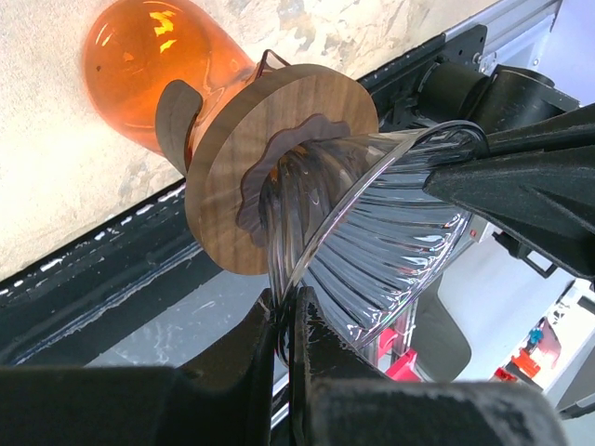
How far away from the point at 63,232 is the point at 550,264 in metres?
2.414

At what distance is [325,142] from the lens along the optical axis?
0.539 ft

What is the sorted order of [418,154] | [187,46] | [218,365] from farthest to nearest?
1. [187,46]
2. [418,154]
3. [218,365]

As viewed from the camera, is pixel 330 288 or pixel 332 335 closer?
pixel 332 335

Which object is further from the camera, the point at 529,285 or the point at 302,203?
the point at 529,285

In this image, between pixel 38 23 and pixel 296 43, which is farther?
pixel 296 43

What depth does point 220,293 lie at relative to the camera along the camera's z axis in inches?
16.13

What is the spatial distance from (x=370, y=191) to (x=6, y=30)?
191 millimetres

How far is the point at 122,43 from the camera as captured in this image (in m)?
0.227

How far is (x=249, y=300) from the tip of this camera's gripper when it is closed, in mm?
315

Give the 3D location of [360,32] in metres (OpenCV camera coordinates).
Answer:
(0.055, -0.166, 0.348)

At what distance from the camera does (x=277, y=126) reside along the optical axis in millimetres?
150

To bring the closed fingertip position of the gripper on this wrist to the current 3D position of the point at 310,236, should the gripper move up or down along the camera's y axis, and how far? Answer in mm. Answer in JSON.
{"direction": "up", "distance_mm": 22}

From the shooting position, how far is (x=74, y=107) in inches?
9.27

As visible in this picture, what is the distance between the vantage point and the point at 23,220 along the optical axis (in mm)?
252

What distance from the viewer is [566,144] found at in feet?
0.451

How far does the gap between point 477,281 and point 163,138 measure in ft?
9.795

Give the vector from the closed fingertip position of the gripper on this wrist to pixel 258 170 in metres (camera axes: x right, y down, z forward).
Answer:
(-0.013, -0.047, 0.008)

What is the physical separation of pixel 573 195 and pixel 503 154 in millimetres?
29

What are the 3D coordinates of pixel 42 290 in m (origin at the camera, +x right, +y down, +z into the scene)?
(-0.178, 0.047, 0.283)

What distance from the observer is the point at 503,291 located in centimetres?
272.5

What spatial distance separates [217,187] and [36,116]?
14.6 cm

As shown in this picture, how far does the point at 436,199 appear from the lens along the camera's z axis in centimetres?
17.5

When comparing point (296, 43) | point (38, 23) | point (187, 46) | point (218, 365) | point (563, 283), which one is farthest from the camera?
point (563, 283)

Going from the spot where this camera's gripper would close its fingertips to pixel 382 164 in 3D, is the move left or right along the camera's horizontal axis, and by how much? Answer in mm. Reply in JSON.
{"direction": "right", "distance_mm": 29}

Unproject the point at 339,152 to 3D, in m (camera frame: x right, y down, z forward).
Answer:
(0.016, -0.026, 0.150)

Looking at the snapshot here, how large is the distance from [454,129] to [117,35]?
0.190m
